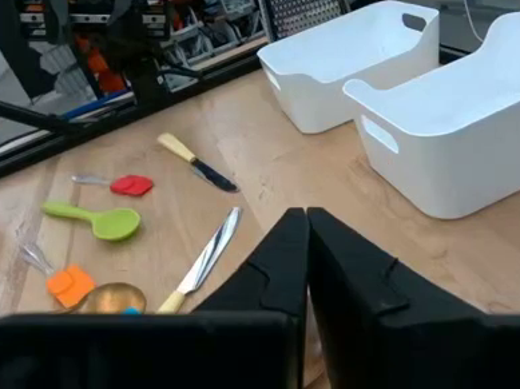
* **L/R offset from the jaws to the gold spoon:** 0.132 m to the left.
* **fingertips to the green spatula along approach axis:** 0.300 m.
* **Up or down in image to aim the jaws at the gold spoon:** Down.
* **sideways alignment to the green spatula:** 0.163 m to the left.
